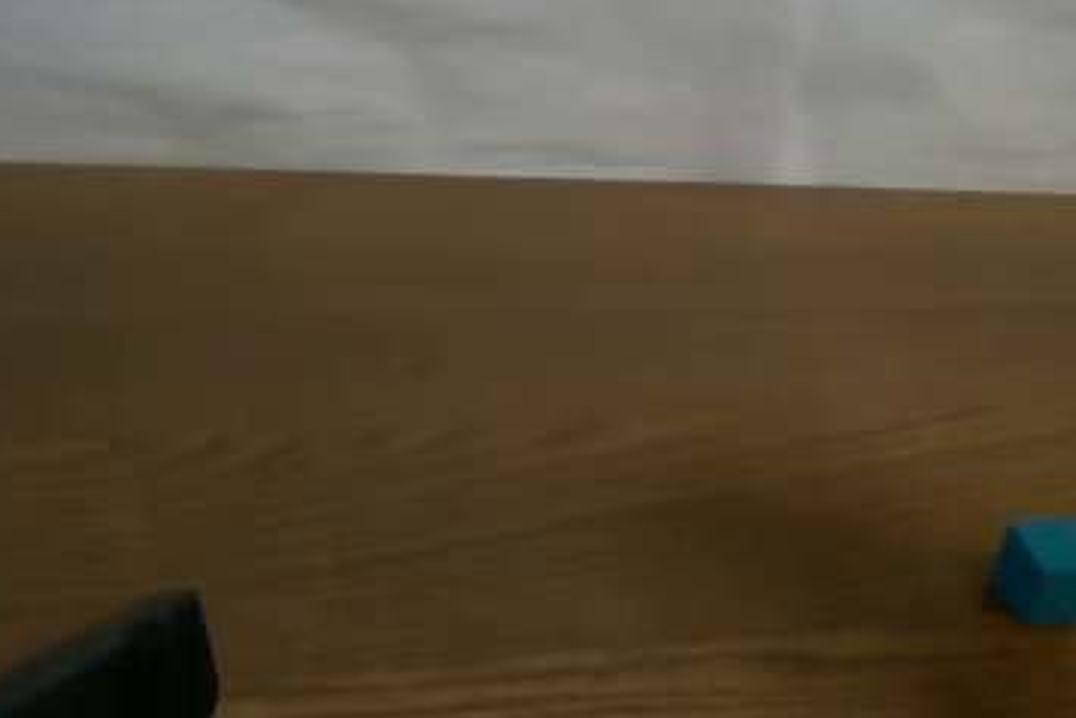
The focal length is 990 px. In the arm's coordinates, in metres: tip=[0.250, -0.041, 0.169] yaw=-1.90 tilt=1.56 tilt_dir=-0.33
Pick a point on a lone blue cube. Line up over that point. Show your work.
Lone blue cube: at (1047, 571)
Spot straight below the gripper: below the picture
Offset right in the picture ≈ 0.138 m
Offset up in the picture ≈ 0.198 m
Picture right, in the arm's axes = (cos(yaw), sin(yaw)) = (cos(-1.90), sin(-1.90)) = (-0.323, -0.946)
Picture up, in the arm's axes = (-sin(yaw), cos(yaw)) = (0.946, -0.323)
Move = offset right × picture right + offset up × picture up = 0.138 × (-0.323, -0.946) + 0.198 × (0.946, -0.323) = (0.143, -0.195) m
Target = tip + move = (0.250, -0.041) + (0.143, -0.195) = (0.393, -0.236) m
Distance to move = √(0.143² + (-0.195)²) = 0.242 m
Already lined up (within 0.02 m)? 0.242 ≥ 0.02, so no
